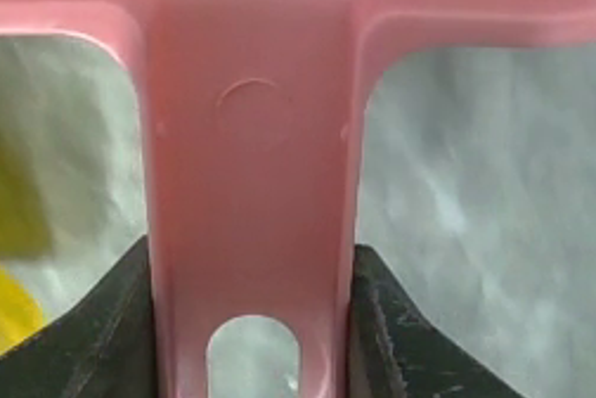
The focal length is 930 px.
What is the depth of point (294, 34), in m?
0.107
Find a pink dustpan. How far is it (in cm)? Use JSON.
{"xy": [256, 3], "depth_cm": 10.7}
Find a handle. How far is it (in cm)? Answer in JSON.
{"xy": [251, 100], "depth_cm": 11.0}
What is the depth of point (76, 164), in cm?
20.5
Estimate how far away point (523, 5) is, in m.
0.106
